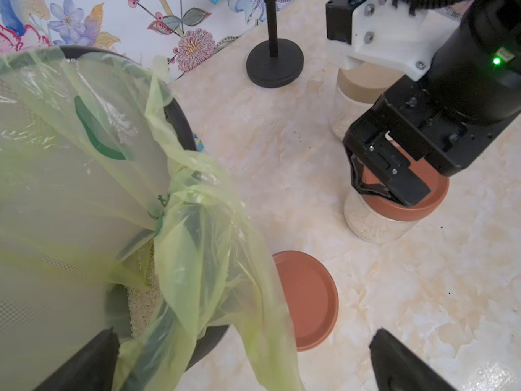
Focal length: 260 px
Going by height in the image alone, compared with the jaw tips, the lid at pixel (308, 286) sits higher.
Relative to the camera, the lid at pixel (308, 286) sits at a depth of 237mm.
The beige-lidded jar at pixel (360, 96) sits 315mm from the gripper's fingertips.
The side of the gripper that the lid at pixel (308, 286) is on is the right.
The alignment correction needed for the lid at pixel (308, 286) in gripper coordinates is 58mm right and 85mm down.
